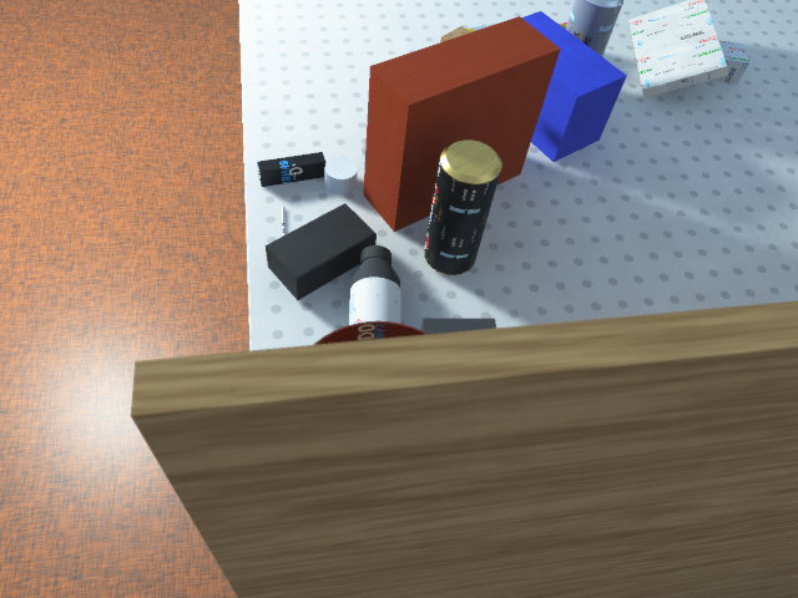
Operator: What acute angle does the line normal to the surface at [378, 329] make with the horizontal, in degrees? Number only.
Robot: 3
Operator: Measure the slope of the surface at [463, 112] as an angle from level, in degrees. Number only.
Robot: 90
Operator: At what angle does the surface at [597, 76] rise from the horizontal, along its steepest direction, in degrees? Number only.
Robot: 0
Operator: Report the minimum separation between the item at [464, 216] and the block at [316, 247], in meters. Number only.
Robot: 0.049
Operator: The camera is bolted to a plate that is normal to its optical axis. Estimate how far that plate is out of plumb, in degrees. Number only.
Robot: 54
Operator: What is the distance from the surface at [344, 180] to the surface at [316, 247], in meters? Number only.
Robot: 0.108
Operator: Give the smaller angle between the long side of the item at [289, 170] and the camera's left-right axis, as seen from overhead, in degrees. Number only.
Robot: 18
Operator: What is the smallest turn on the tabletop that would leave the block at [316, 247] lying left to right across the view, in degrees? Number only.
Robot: 40
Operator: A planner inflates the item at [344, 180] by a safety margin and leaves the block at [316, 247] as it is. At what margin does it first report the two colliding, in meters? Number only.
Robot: 0.044
